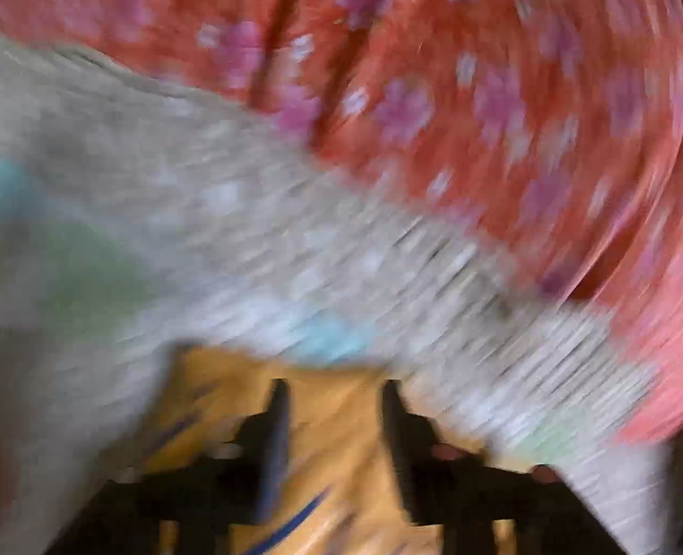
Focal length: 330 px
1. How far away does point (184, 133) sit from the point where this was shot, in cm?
16.2
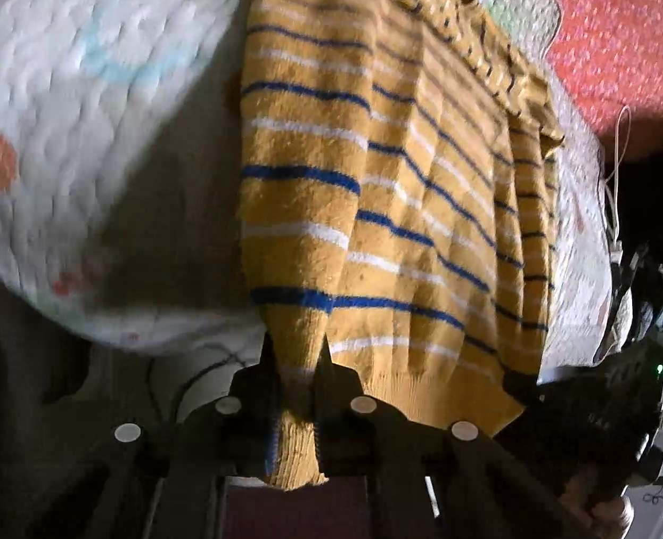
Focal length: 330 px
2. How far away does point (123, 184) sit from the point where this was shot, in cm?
13.0
